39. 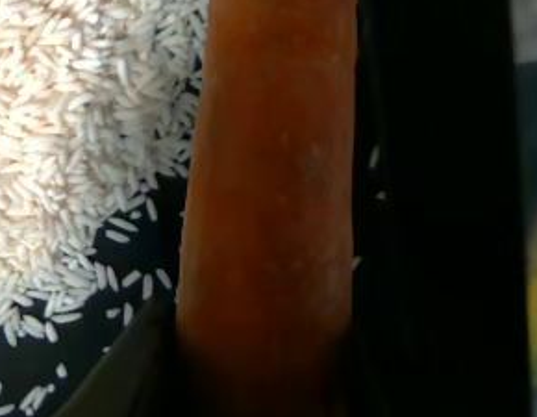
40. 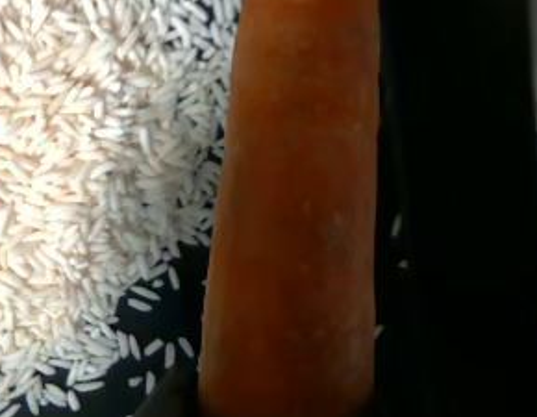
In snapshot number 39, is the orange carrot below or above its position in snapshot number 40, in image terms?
above
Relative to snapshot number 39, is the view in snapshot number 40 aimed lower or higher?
higher
